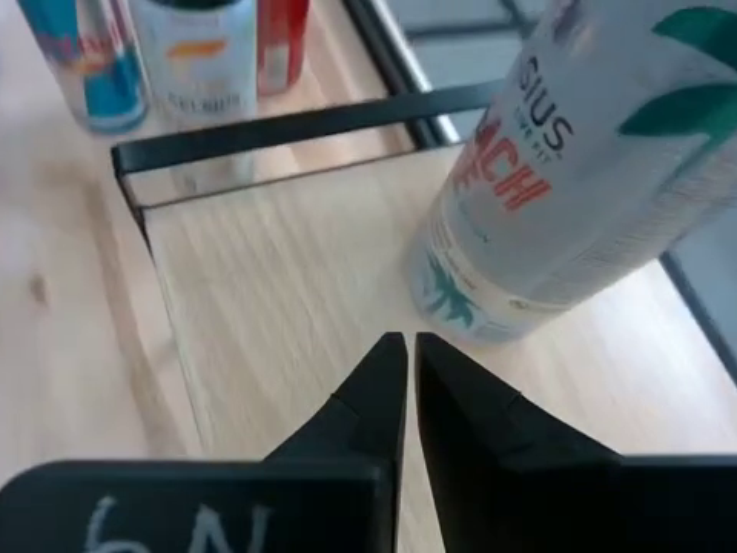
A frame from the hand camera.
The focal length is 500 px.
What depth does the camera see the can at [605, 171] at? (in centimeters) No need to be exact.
Roughly 10 centimeters
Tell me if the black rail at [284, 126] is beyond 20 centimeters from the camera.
No
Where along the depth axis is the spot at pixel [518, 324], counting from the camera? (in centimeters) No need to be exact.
Roughly 17 centimeters
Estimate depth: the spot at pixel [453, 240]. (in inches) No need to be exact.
Roughly 6 inches
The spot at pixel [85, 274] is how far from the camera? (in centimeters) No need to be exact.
Roughly 31 centimeters
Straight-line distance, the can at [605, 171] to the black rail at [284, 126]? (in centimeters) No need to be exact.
Roughly 10 centimeters
